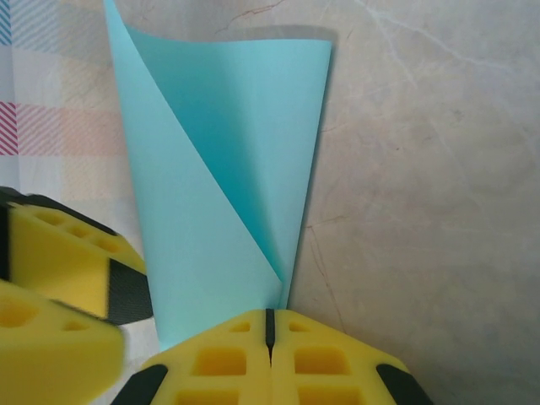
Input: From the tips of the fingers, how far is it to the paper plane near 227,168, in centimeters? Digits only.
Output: 4.9
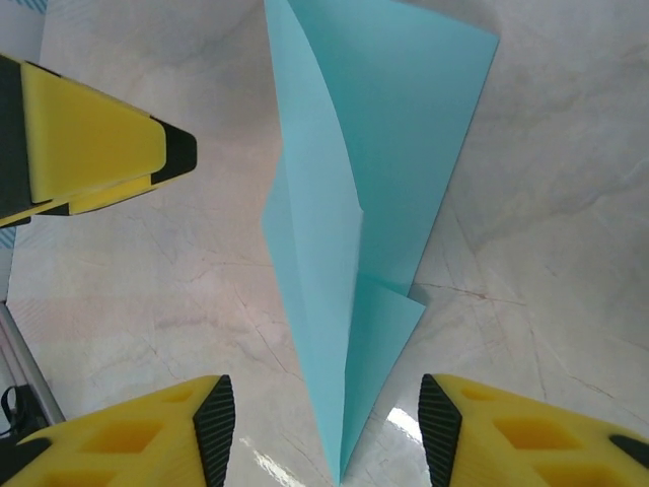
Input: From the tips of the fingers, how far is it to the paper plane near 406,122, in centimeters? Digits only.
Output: 11.4
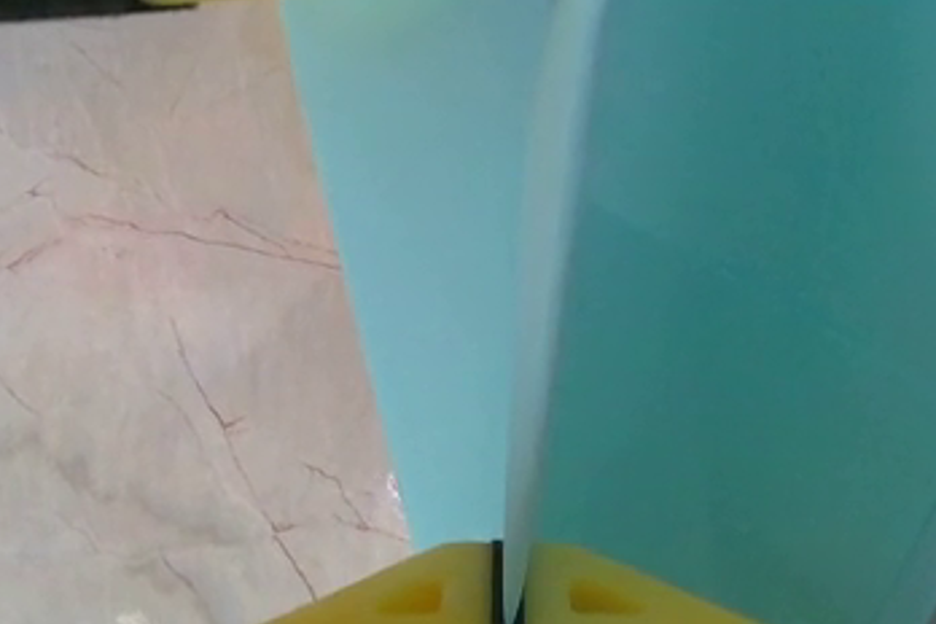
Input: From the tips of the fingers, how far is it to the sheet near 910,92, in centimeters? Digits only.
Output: 5.6
